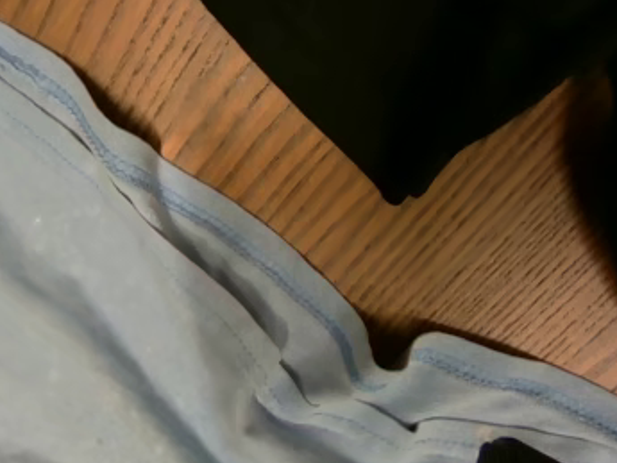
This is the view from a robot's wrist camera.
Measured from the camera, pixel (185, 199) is 205 mm away.
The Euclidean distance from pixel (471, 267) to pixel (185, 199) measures 102 mm.
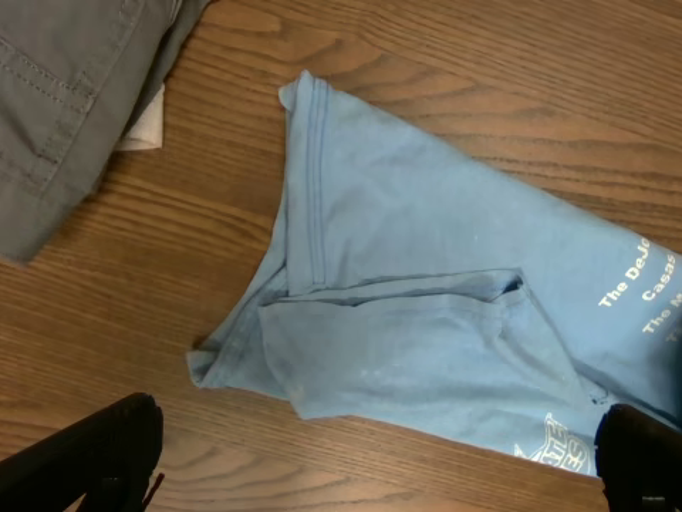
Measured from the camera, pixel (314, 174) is 286 mm away.
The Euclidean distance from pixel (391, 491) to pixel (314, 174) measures 227 mm.
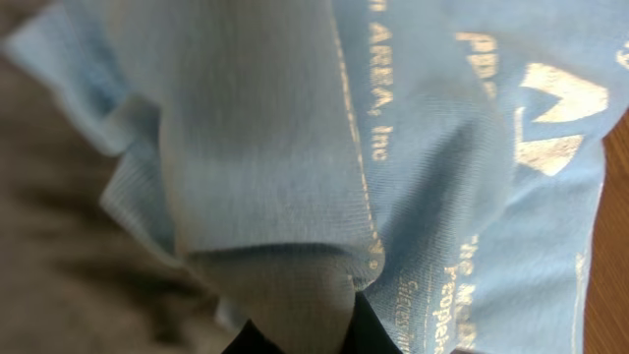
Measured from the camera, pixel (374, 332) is 62 mm away.
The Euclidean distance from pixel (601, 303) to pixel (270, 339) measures 354 mm.
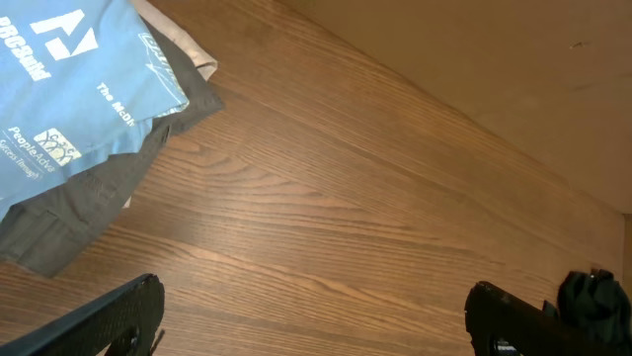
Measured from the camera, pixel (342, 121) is 515 mm away.
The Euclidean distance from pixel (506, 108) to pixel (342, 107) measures 309 mm.
